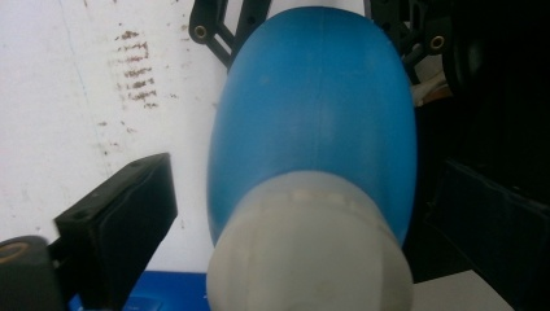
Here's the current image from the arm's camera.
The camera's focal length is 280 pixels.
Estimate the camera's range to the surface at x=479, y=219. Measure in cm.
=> 9 cm or so.
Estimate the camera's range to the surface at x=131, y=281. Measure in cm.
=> 9 cm or so.
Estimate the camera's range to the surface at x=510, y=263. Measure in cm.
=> 8 cm or so.
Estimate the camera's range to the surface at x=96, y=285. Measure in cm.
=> 7 cm or so.
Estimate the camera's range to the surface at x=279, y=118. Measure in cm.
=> 7 cm or so.
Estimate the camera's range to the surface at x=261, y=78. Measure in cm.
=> 8 cm or so.
